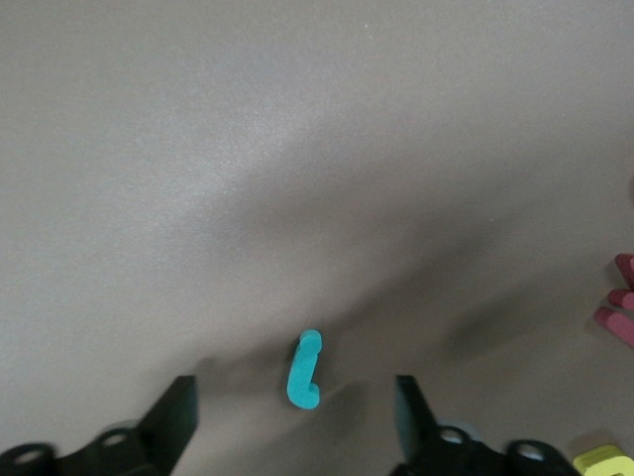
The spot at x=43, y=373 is 0.0 cm above the table.
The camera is 16.0 cm above the table.
